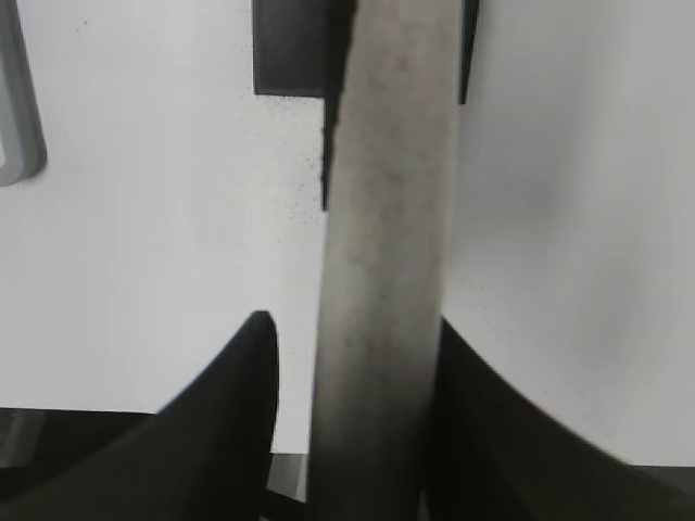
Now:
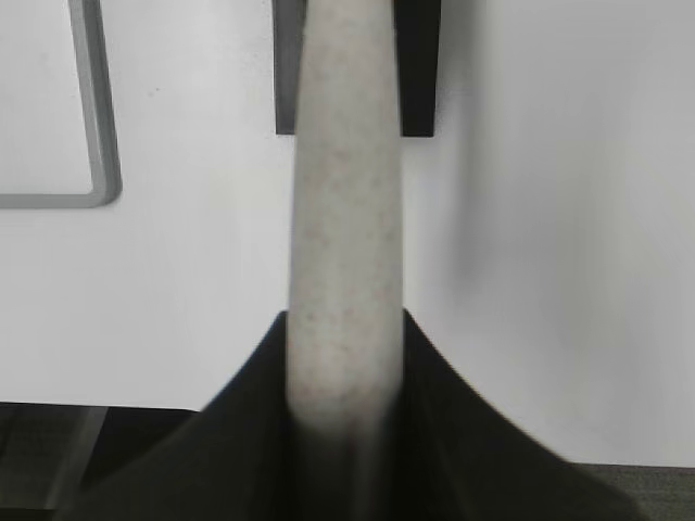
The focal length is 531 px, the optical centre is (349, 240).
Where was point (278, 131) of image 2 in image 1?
[257, 91]
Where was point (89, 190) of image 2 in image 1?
[2, 164]
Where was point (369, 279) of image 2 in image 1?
moved
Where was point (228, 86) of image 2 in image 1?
[186, 24]
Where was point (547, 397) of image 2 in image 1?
[565, 402]
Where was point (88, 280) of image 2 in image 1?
[13, 271]
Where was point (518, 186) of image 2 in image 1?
[564, 170]
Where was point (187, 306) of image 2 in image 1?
[143, 303]
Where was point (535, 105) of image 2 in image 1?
[601, 68]
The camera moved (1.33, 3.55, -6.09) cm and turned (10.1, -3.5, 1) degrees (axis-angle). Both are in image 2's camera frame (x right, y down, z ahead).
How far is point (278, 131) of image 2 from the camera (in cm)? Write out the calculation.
In image 1: (257, 91)
Lens distortion: small
With the camera's turn undone = (257, 91) rotated by (-10.1, 3.5, -1) degrees = (291, 190)
Disparity in y = 190 - 131 = 59 px
Pixels from centre = 190 - 240 = -50 px
Depth = (focal length * move down - pixels from centre * move ahead) / disparity = (531 * 3.55 - (-50) * (-6.09)) / 59 = (1885.05 - 304.5) / 59 = 1580.55 / 59 = 26.8 cm
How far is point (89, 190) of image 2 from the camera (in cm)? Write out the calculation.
In image 1: (2, 164)
Lens distortion: small
With the camera's turn undone = (2, 164) rotated by (-10.1, 3.5, -1) degrees = (49, 265)
Disparity in y = 265 - 190 = 75 px
Pixels from centre = 265 - 240 = 25 px
Depth = (focal length * move down - pixels from centre * move ahead) / disparity = (531 * 3.55 - 25 * (-6.09)) / 75 = (1885.05 - (-152.25)) / 75 = 2037.3 / 75 = 27.2 cm
